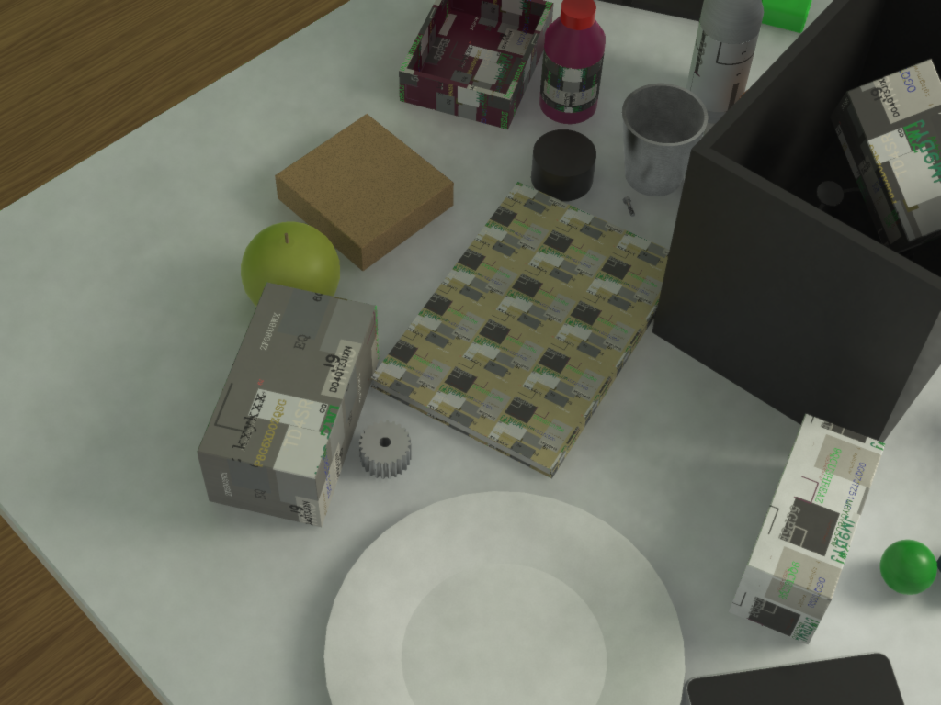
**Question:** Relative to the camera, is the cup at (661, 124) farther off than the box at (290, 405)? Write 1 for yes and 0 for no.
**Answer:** 1

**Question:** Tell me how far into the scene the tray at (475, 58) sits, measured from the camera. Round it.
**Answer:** about 138 cm

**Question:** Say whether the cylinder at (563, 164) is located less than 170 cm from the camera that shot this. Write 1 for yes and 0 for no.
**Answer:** 1

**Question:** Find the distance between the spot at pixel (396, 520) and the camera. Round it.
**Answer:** about 111 cm

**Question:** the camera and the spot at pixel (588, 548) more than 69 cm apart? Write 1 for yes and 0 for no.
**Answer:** 1

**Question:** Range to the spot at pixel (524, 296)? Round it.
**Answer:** about 121 cm

